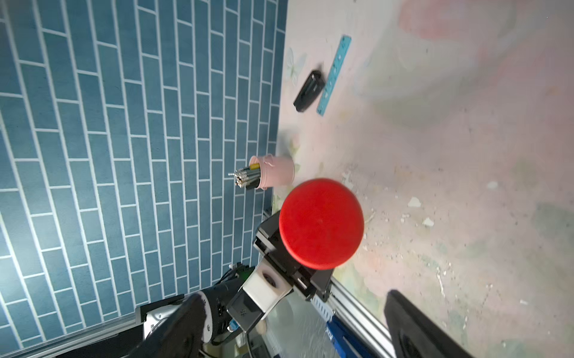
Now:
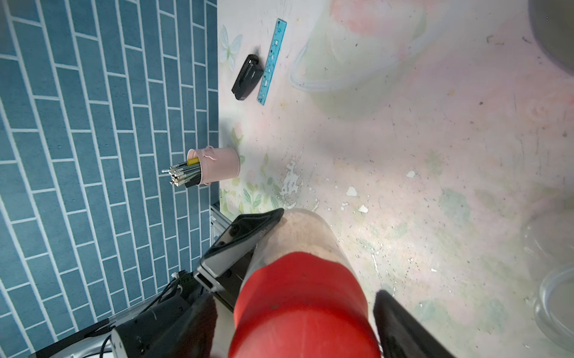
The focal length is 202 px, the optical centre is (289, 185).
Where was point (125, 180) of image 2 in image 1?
[198, 180]
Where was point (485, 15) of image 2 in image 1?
out of view
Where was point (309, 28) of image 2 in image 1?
[375, 41]
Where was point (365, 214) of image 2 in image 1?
[430, 228]
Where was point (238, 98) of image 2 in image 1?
[298, 110]
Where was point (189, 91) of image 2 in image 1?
[255, 106]
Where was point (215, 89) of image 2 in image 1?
[277, 104]
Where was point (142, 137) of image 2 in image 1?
[214, 145]
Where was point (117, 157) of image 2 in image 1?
[195, 160]
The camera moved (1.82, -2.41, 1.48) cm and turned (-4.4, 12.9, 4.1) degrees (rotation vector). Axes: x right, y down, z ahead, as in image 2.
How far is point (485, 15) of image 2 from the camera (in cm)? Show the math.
In image 1: out of view, so can't triangulate
Depth ≈ 22.4 cm
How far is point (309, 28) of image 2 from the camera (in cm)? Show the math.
In image 1: (375, 41)
Lens distortion: small, but non-square pixels can throw off triangulation
Depth ≈ 37.2 cm
